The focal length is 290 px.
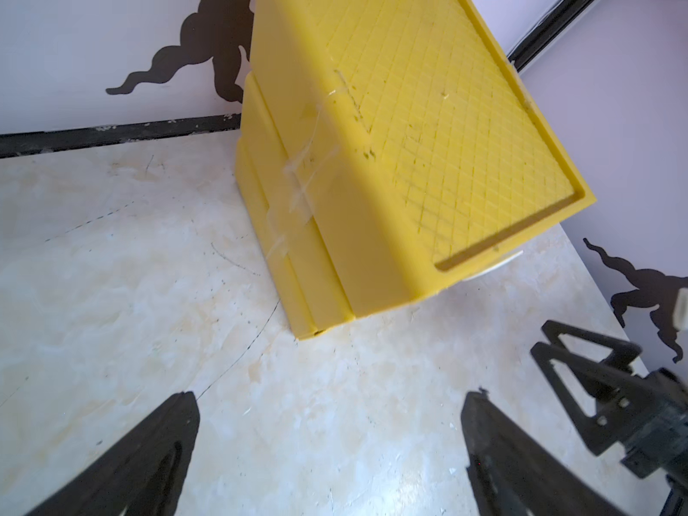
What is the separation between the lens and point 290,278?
27.5 cm

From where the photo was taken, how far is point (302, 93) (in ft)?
0.543

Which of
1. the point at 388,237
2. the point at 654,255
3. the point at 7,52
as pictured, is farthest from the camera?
the point at 654,255

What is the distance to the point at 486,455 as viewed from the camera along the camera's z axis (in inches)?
3.42

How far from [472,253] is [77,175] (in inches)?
14.61

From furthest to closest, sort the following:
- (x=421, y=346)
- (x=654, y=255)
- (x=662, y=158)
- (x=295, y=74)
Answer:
(x=654, y=255)
(x=662, y=158)
(x=421, y=346)
(x=295, y=74)

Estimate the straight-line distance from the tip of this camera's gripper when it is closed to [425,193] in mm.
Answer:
111

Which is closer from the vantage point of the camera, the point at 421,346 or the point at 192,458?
the point at 192,458

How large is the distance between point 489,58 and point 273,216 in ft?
0.701

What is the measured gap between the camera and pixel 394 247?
0.142 m

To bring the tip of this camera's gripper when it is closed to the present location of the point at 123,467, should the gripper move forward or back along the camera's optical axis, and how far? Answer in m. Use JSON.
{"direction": "back", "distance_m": 0.034}

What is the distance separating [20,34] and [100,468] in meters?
0.358

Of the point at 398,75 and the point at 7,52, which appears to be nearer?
the point at 398,75

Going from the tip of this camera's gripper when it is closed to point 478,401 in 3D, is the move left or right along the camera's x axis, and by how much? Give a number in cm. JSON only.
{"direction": "right", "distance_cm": 4.8}

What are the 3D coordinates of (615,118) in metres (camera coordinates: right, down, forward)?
(0.509, -0.247, 0.574)

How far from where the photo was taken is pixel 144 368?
25.6cm

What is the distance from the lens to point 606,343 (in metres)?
0.328

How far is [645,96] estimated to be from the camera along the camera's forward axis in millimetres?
538

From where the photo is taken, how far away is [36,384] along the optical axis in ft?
0.730

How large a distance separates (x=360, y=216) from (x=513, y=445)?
108 millimetres

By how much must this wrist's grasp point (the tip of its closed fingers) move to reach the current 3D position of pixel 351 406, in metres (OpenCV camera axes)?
(0.014, 0.107, 0.230)

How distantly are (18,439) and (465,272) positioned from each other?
34.2cm

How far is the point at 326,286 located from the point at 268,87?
14.0cm

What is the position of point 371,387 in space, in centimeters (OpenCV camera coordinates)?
(3.0, 13.9, 34.3)

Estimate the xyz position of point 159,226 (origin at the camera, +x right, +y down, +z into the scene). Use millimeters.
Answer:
(-199, -32, 295)

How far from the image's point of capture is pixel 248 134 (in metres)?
0.258

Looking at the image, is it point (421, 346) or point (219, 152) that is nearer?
point (219, 152)
